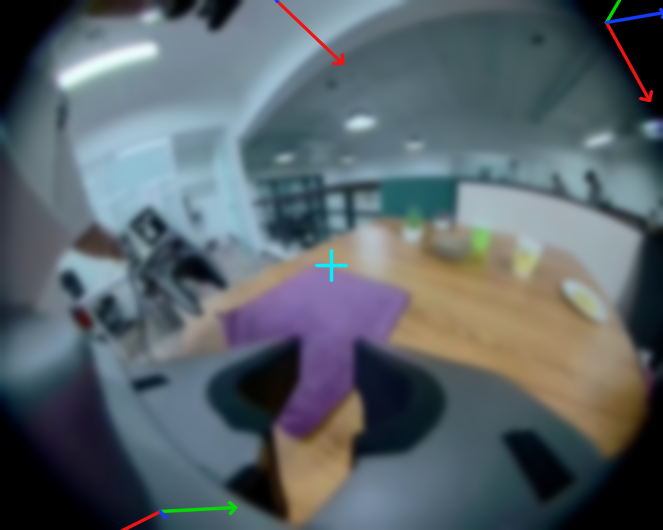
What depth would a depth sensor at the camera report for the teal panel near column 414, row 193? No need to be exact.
approximately 0.7 m

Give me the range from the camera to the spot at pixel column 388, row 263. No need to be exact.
approximately 0.4 m

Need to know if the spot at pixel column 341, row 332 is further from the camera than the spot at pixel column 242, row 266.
no

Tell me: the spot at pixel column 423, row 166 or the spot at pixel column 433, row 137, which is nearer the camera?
the spot at pixel column 433, row 137

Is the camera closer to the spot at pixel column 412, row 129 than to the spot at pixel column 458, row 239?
no

